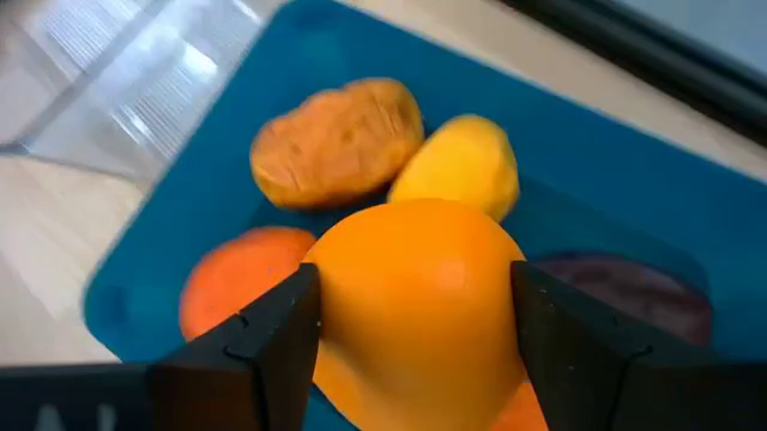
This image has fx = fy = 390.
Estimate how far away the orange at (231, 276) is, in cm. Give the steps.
Real size ≈ 6.1 cm
Endpoints: (180, 310), (301, 231)
Size in pixels = √((301 − 180)² + (310 − 231)²) = 145 px
Distance = focal length × real size / size in pixels = 390 × 6.1 / 145 = 16.4 cm
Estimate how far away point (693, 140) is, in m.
0.204
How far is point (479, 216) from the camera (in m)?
0.106
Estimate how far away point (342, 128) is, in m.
0.189
